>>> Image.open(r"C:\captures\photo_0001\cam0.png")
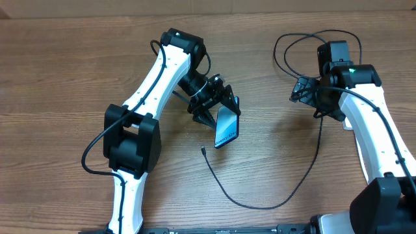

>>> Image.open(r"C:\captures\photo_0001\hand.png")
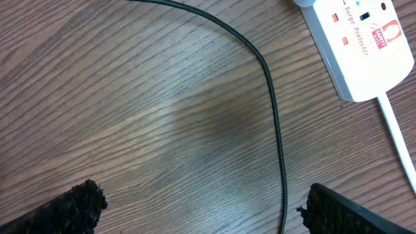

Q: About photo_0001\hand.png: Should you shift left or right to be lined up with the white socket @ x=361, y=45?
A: right
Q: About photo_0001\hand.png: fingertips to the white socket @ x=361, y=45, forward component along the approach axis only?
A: 0.125 meters
